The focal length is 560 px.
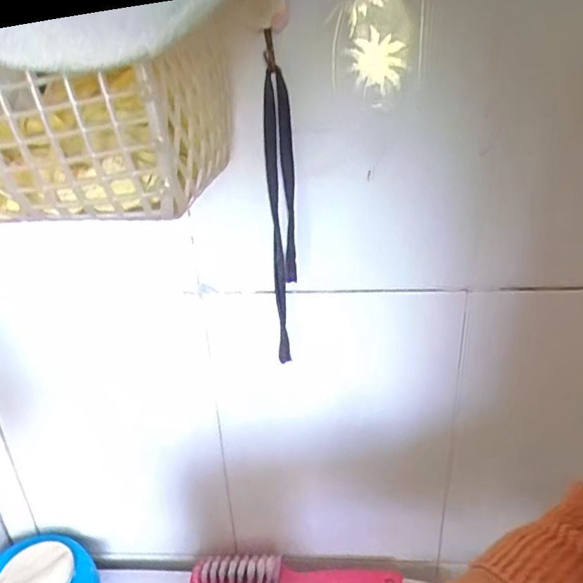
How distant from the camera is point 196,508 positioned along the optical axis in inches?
20.86

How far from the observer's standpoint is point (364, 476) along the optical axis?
1.657 feet

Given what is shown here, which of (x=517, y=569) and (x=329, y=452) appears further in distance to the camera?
(x=329, y=452)

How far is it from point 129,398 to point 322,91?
0.974ft

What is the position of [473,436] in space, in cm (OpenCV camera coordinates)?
(16.1, 12.9, 49.2)

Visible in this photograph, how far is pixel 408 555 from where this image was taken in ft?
1.772

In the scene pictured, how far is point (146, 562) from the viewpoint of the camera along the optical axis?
56.7 centimetres

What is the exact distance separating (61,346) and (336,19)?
12.76 inches

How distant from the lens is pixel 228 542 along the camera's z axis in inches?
21.62

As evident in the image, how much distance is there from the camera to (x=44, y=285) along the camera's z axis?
0.430 metres

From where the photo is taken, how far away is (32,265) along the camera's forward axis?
1.383ft

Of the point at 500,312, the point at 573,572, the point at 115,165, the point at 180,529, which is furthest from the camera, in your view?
the point at 180,529

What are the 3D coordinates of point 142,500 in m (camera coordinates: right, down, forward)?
(-0.143, 0.201, 0.533)

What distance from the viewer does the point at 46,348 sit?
18.08 inches

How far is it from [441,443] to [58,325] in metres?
0.341

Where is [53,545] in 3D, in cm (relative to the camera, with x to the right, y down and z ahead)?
(-22.3, 23.9, 52.3)

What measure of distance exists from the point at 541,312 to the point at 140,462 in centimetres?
36.8

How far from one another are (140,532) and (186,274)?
0.293 m

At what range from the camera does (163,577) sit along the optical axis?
54.8cm

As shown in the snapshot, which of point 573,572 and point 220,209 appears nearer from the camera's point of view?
point 573,572

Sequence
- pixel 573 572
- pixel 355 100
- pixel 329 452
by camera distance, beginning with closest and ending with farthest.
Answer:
pixel 573 572 → pixel 355 100 → pixel 329 452

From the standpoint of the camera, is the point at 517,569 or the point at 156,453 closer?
the point at 517,569

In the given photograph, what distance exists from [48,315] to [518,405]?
15.58 inches
